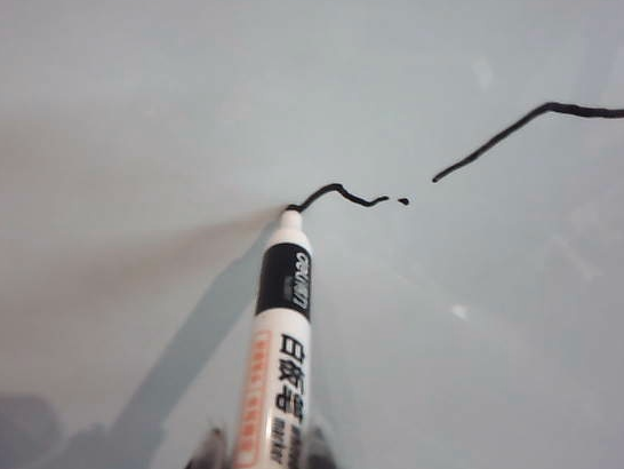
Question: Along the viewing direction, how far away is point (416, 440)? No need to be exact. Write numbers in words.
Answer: Twenty centimetres.

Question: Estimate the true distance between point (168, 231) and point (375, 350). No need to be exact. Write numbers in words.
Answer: Nine centimetres.

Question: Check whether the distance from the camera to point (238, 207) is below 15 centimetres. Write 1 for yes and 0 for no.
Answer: 0

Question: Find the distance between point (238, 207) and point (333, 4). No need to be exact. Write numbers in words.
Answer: Eight centimetres.

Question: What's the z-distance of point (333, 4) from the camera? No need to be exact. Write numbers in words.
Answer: Seventeen centimetres.

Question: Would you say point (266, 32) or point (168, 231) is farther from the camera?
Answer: Point (168, 231).

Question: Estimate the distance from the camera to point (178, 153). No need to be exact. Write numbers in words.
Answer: Nineteen centimetres.

